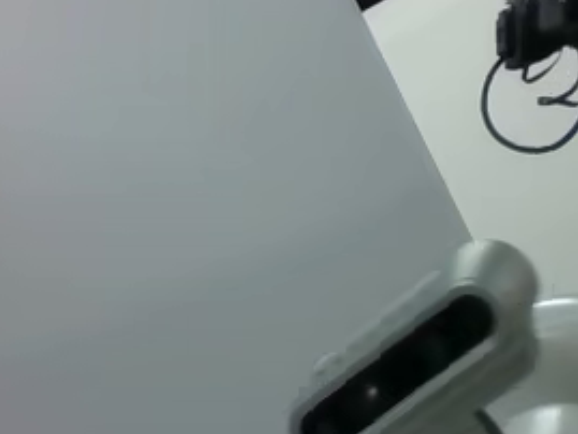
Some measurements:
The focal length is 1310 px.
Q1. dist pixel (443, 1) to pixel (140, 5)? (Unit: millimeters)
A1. Roughly 2354mm.

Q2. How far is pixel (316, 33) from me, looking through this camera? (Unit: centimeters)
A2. Depth: 96.3cm.

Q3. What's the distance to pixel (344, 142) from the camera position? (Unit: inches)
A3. The depth is 36.9in.

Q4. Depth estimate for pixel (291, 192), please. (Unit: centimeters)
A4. 94.0cm from the camera.

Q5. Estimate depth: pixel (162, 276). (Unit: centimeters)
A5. Around 94.9cm.

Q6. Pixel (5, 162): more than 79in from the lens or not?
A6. No.

